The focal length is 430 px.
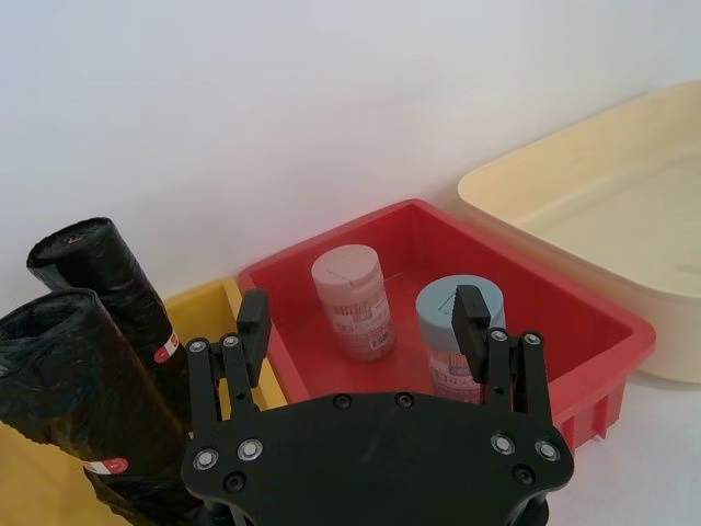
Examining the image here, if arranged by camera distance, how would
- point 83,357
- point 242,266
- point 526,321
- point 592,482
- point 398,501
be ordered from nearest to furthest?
point 398,501 → point 83,357 → point 592,482 → point 526,321 → point 242,266

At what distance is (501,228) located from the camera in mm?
338

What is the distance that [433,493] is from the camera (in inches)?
3.67

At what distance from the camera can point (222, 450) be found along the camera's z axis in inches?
4.25

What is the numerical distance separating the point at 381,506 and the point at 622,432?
0.235 m

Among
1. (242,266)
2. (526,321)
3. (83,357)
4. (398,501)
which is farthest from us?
(242,266)

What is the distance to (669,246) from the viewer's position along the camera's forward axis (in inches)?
15.68

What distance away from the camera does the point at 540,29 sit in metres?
0.427

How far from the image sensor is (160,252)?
1.138 ft

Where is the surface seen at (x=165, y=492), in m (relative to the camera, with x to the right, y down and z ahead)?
(-0.095, 0.118, 0.222)

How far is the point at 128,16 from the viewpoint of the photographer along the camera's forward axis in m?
0.271

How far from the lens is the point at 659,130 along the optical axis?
532 millimetres

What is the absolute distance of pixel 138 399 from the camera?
20.0 centimetres

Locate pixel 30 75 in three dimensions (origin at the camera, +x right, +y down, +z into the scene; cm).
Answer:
(-19.5, -11.6, 26.1)

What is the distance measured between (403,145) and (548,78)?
18.9 centimetres

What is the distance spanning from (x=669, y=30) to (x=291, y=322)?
553 millimetres

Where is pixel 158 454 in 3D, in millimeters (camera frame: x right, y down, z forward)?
(-95, 94, 213)

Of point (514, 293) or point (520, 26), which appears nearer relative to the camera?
point (514, 293)

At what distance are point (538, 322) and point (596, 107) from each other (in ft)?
1.130

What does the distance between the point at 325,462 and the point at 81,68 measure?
0.953 ft

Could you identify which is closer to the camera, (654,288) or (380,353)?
(654,288)

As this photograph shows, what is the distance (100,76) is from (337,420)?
27.9 centimetres

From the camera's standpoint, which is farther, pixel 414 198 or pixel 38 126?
pixel 414 198
